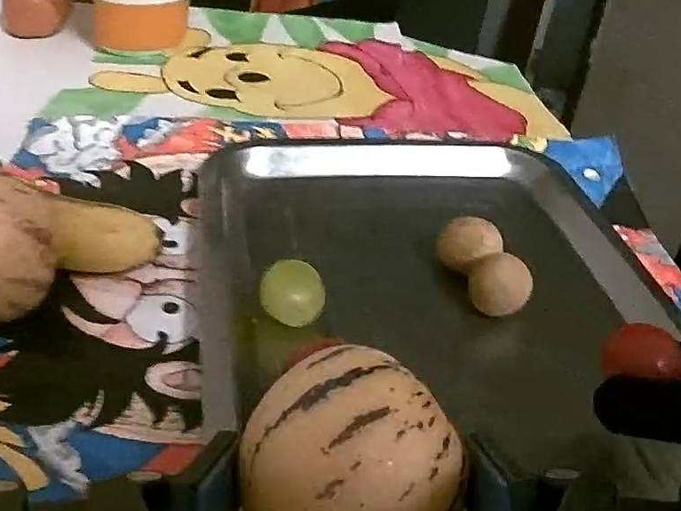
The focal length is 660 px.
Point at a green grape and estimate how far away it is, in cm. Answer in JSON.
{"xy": [293, 293], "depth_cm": 25.0}
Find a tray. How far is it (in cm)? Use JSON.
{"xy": [357, 210], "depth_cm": 33.5}
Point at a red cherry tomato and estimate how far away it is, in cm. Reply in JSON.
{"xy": [638, 350], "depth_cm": 19.5}
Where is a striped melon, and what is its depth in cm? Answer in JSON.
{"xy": [347, 462], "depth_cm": 12.2}
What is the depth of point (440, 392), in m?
0.241
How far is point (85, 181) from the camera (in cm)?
32.4
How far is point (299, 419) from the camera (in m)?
0.129
